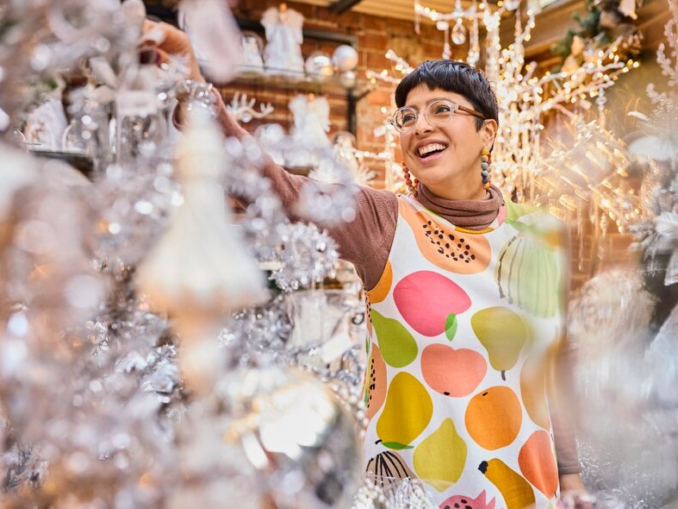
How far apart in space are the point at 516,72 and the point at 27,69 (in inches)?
75.8

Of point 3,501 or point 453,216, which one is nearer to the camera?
point 3,501

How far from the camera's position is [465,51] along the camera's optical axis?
300cm

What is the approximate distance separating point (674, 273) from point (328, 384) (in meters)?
0.26

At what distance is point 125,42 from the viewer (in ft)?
1.16

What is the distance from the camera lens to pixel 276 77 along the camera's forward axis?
2.68 metres

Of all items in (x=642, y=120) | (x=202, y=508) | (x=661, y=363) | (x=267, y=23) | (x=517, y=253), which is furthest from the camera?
(x=267, y=23)

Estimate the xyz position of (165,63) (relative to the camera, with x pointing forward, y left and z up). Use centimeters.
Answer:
(45, 13, 14)

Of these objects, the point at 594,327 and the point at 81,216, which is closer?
the point at 81,216

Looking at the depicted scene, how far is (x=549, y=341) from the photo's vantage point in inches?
27.0

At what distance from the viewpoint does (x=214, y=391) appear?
34 cm

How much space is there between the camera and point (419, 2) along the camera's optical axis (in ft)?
8.98

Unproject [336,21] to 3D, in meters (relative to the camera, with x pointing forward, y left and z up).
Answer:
(2.85, 0.01, 1.09)

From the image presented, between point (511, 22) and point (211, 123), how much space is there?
2.83m

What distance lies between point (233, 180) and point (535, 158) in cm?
142

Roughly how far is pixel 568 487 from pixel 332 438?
2.07 ft

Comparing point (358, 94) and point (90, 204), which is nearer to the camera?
point (90, 204)

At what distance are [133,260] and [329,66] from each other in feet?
8.22

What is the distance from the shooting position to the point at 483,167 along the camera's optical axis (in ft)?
3.44

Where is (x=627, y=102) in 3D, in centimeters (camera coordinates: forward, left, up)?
(56, -27, 14)

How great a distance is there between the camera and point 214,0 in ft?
1.22

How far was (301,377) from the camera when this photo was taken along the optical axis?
1.33 ft

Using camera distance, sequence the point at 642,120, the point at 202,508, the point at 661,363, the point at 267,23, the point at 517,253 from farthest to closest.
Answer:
the point at 267,23
the point at 517,253
the point at 642,120
the point at 661,363
the point at 202,508
